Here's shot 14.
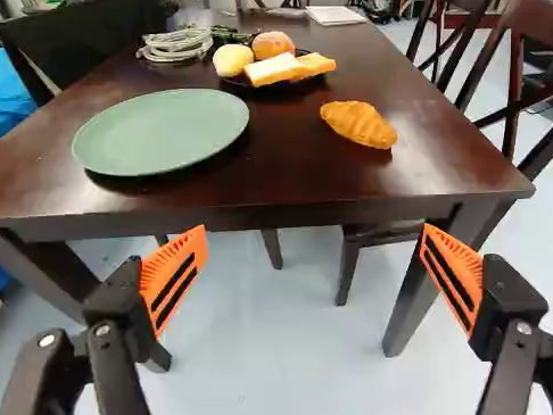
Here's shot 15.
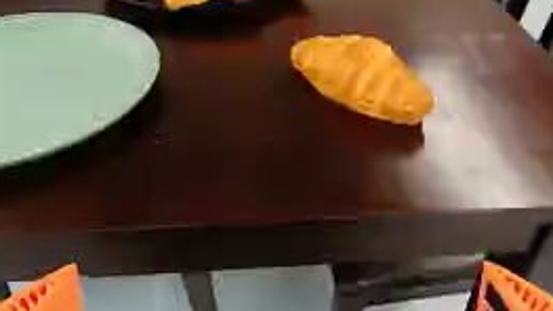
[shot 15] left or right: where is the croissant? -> right
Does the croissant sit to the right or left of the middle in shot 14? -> right
